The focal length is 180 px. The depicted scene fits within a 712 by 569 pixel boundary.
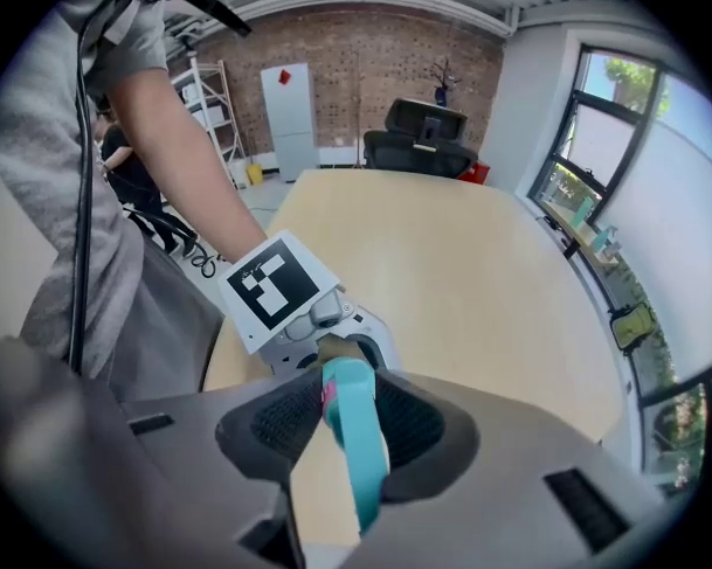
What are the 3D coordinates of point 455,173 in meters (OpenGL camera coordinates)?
(0.487, 0.539, -0.717)

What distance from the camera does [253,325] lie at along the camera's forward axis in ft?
0.41

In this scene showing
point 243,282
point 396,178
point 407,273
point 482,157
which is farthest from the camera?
point 482,157

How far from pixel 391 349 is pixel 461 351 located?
0.523 feet

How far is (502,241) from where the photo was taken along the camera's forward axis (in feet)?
1.42

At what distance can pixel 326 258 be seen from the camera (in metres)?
0.37

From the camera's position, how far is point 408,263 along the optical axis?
364 millimetres

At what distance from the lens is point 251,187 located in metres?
2.32

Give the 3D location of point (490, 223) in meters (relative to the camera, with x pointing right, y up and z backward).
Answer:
(0.438, 0.197, -0.482)

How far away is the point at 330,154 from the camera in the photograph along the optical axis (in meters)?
2.53

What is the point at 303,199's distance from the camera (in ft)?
1.68

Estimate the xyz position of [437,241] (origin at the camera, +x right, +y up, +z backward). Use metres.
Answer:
(0.203, 0.107, -0.411)

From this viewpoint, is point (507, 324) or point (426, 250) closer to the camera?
point (507, 324)

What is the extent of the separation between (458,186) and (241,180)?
9.670ft

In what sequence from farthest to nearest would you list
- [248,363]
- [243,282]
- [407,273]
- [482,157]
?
[482,157] → [407,273] → [248,363] → [243,282]

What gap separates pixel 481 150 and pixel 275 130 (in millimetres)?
3283

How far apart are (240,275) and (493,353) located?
0.38 metres

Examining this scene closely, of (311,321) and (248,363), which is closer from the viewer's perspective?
(311,321)

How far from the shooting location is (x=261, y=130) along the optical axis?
202.7 centimetres

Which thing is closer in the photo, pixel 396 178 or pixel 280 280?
pixel 280 280

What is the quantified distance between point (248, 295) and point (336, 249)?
0.28 meters

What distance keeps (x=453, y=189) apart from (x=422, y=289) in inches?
21.24

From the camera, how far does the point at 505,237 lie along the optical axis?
0.44 m
